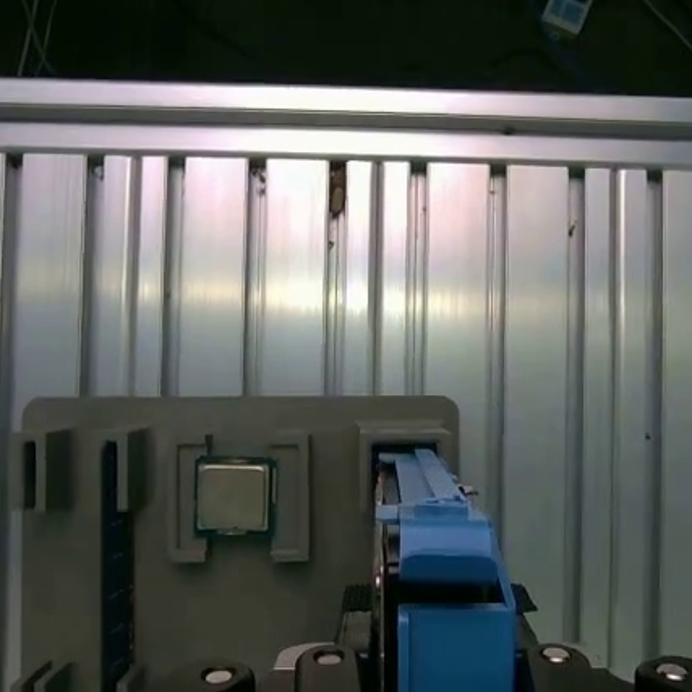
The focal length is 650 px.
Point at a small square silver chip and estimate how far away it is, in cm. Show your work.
Location: (234, 490)
Endpoints: (196, 497), (269, 497)
Size in pixels = 269 - 196 = 73 px
True size ≈ 3.3 cm
Distance from the camera = focal length * true size / size in pixels = 650 * 3.3 / 73 = 29.4 cm
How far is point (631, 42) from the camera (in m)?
1.181
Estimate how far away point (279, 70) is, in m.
1.150
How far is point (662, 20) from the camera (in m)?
1.185
